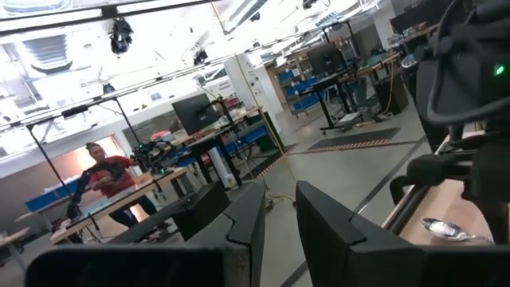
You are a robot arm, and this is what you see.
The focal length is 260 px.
Query: What side-to-side motion aligns the claw with the spoon at [443, 229]? Tell me briefly.
Result: From here, 290 millimeters to the right.
Query: wrist camera vertical offset from the gripper's centerline to the spoon at [443, 229]
Tell me briefly.
Result: Approximately 213 millimeters down.
Query: How far ahead of your fingertips is the spoon at [443, 229], counting only the way the gripper faces? Tell me briefly.
Result: I'd say 246 millimeters.
